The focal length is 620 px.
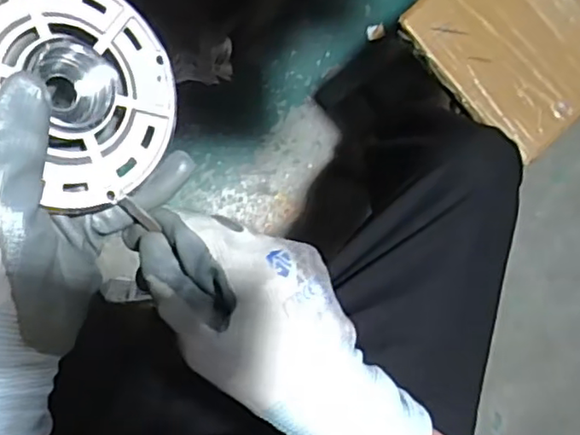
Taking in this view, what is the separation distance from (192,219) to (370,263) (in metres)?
0.300

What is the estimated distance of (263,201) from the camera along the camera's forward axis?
1145mm

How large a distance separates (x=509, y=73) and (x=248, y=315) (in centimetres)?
60.3

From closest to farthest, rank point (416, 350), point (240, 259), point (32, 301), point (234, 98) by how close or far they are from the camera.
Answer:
1. point (32, 301)
2. point (240, 259)
3. point (416, 350)
4. point (234, 98)

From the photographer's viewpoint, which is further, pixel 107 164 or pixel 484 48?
pixel 484 48

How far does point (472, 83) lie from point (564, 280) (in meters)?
0.631

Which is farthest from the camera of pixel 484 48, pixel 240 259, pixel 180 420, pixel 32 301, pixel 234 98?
pixel 234 98

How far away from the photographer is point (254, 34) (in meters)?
1.049

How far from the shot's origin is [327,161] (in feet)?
3.833

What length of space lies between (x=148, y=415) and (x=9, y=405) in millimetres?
201

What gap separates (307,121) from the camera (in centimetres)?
117.3

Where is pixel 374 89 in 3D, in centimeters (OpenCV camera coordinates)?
(12.2, -19.2, 94.5)

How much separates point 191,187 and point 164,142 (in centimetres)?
83.5

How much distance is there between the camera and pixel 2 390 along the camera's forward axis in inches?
9.55

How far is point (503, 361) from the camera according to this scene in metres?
1.203

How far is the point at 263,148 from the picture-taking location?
1.152m

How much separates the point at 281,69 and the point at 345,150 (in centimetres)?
19.8

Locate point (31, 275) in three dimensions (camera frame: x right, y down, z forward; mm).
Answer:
(-101, 22, 235)

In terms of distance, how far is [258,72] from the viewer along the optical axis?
3.719 feet

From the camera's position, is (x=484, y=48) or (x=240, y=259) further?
(x=484, y=48)

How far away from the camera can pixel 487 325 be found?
22.07 inches

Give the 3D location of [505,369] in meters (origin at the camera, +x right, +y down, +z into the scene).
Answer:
(0.392, 0.281, 1.194)

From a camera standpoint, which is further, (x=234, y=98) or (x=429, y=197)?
(x=234, y=98)
